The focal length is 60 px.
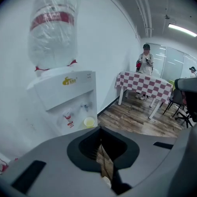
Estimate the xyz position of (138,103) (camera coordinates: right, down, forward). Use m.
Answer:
(1.065, 0.131, 1.388)

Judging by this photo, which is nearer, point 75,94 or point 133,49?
point 75,94

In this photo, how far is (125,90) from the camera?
1883 mm

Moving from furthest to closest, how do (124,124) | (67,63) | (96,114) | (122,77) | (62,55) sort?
(122,77) → (124,124) → (96,114) → (67,63) → (62,55)

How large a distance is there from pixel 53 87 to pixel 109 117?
40.15 inches

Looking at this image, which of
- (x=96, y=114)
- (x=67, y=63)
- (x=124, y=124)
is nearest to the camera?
(x=67, y=63)

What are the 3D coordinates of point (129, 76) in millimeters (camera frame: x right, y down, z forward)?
(536, -377, 916)

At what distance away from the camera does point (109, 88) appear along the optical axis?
102.4 cm

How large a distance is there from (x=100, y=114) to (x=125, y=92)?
4.041ft

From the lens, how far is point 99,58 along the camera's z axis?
2.004 feet

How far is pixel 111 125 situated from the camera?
2.970ft

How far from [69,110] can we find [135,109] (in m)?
1.37

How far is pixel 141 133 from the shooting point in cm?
73.3

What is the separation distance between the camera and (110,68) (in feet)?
2.71

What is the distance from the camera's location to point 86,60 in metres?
0.51

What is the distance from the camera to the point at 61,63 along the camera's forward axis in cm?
22.8

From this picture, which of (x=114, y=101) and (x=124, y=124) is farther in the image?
(x=114, y=101)

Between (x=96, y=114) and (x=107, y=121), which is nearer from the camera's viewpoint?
(x=96, y=114)

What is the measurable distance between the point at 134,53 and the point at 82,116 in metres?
2.27

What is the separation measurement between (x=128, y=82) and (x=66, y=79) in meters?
1.04

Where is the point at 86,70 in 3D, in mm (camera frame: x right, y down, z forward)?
(-54, -120, 240)

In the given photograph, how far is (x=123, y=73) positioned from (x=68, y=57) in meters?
0.98

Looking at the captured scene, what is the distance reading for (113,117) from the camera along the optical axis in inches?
40.72
